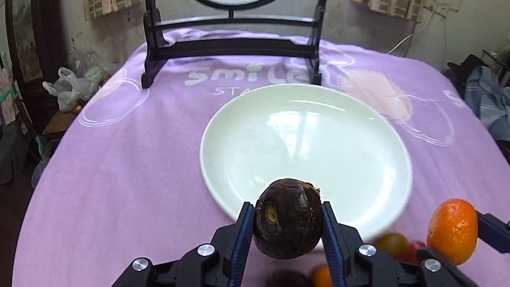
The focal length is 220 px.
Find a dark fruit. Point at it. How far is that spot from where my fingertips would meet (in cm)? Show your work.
Where the fingertips would meet: pixel (285, 211), depth ≈ 13.1 cm
Dark fruit: pixel (287, 228), depth ≈ 10.4 cm
Forward = object depth − fingertip depth = 10.4 − 13.1 = -2.7 cm
Right of the fingertips ≈ 0.1 cm
Down from the fingertips ≈ 0.1 cm
Total distance = √(forward² + right² + down²) = √((-2.7)² + 0.1² + 0.1²) = 2.7 cm
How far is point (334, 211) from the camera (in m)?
0.232
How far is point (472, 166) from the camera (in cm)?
30.2
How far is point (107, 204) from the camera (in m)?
0.198
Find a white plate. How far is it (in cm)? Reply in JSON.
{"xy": [315, 135], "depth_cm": 30.7}
